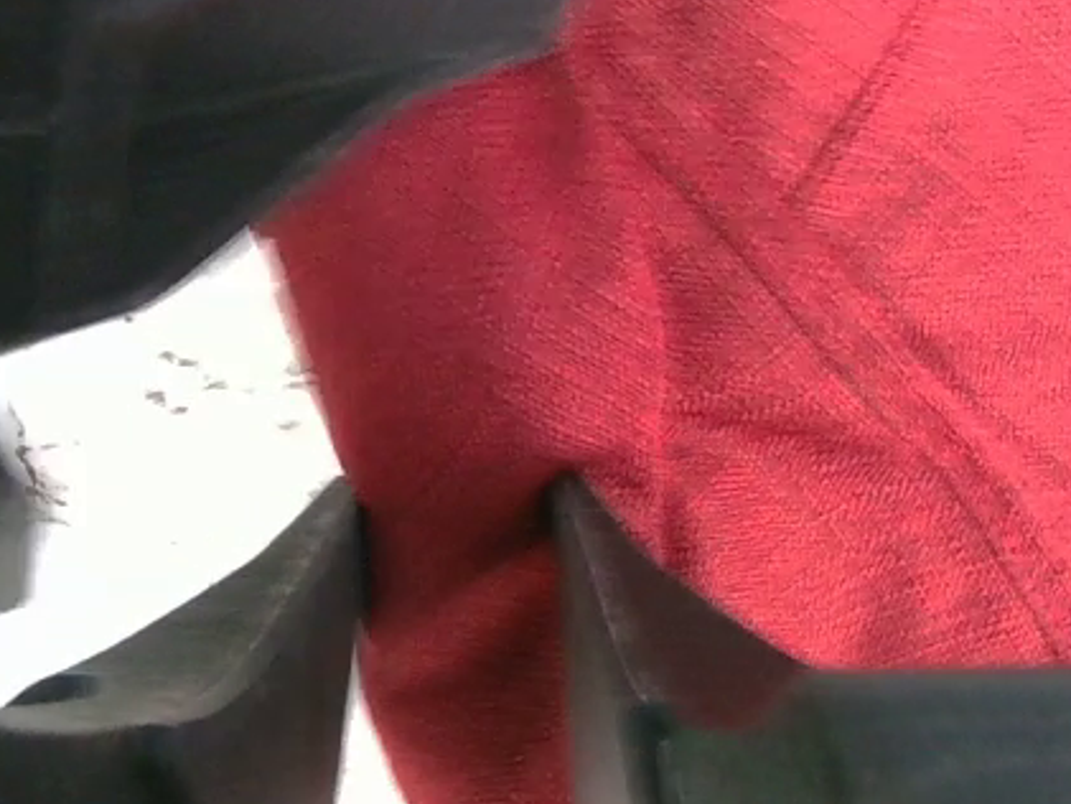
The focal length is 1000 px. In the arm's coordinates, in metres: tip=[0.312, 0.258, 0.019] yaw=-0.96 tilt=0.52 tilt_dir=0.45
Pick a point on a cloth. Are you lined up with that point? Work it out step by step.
Cloth: at (876, 242)
Spot straight below the gripper: (459, 501)
Gap right in the image ≈ 0.062 m
Gap up in the image ≈ 0.037 m
Image right, in the arm's axes = (cos(yaw), sin(yaw)) = (cos(-0.96), sin(-0.96)) = (0.574, -0.819)
Image up, in the arm's axes = (-sin(yaw), cos(yaw)) = (0.819, 0.574)
Move = gap right * image right + gap up * image up = 0.062 * (0.574, -0.819) + 0.037 * (0.819, 0.574) = (0.066, -0.030) m
New position = tip + move = (0.312, 0.258) + (0.066, -0.030) = (0.378, 0.228) m
Length of the move = sqrt(0.066^2 + (-0.030)^2) = 0.072 m
Lined up (within 0.02 m)? 0.072 >= 0.02, so no
